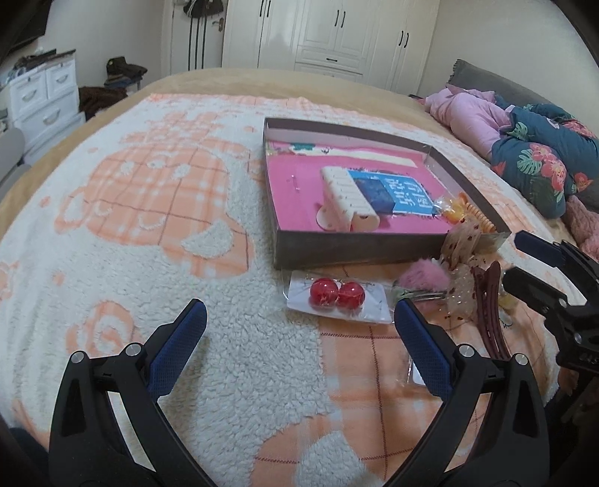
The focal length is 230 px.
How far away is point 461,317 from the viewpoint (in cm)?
13.8

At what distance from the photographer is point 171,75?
2175mm

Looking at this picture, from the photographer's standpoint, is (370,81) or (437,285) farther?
(370,81)

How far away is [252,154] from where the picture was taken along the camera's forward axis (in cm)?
27.6

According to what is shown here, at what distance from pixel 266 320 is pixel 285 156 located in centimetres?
21.9

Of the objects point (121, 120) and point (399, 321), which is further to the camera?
point (121, 120)

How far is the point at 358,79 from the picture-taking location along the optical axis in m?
2.144

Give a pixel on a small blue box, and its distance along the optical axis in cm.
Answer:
(376, 191), 21.6 cm

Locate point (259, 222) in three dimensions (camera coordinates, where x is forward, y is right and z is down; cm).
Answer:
(19.5, -3.4, -1.4)

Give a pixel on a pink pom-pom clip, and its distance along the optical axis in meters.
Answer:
(423,279), 0.139 meters

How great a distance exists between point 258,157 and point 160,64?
3336mm

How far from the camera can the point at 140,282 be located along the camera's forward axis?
0.434ft

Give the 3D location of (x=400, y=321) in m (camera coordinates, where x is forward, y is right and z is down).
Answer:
(0.104, 0.051, 0.042)

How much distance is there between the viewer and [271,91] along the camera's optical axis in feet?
1.935

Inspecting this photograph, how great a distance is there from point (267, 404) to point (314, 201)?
18.2 centimetres

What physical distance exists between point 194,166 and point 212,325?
0.192 meters

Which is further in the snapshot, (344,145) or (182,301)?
(344,145)

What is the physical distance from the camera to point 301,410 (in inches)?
3.83

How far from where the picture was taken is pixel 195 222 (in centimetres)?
18.2
